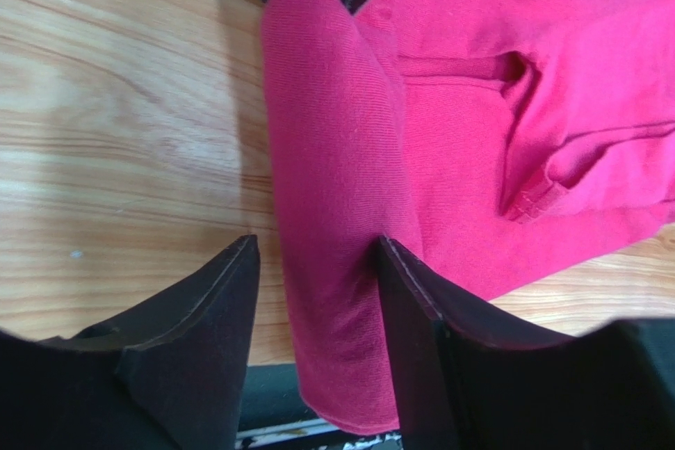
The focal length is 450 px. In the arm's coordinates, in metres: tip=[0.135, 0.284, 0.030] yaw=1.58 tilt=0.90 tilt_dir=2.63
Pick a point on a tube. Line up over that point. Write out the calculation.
Tube: at (329, 158)
Going straight down, the gripper lands at: (316, 249)
Error right in the picture: about -0.004 m
Error up in the picture: about 0.031 m
Picture right, in the arm's axes = (cos(yaw), sin(yaw)) = (cos(1.58), sin(1.58)) = (-0.009, 1.000)
Picture up, in the arm's axes = (-sin(yaw), cos(yaw)) = (-1.000, -0.009)
Move = error right * picture right + error up * picture up = -0.004 * (-0.009, 1.000) + 0.031 * (-1.000, -0.009) = (-0.031, -0.004) m
Target = tip + move = (0.135, 0.284) + (-0.031, -0.004) = (0.104, 0.280) m
Length of the move = sqrt((-0.031)^2 + (-0.004)^2) = 0.031 m
Lined up before the move (within 0.02 m)? 0.031 >= 0.02, so no
